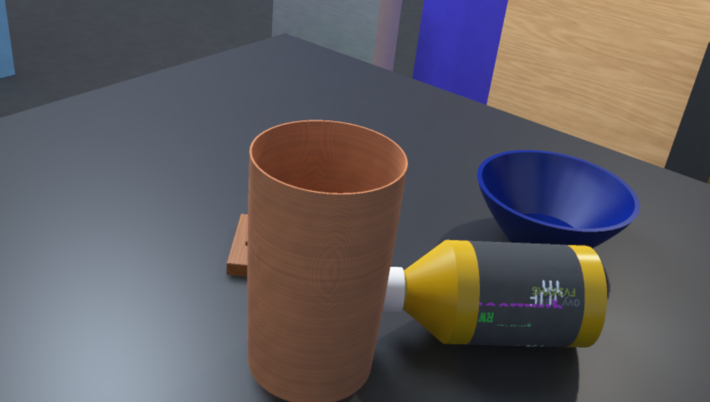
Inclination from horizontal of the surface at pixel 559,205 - 52°
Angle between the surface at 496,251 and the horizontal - 0°
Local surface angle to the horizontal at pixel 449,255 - 38°
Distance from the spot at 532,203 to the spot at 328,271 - 32.4 cm
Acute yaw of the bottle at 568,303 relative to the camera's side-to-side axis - 4°
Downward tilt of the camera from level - 31°
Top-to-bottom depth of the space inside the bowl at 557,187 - 4.6 cm
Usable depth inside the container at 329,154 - 14.3 cm
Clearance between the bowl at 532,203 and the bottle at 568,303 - 2.8 cm
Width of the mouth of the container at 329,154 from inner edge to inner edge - 8.4 cm
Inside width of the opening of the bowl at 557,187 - 12.5 cm
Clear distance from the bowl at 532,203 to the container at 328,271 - 14.9 cm
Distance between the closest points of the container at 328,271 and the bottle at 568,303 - 0.7 cm
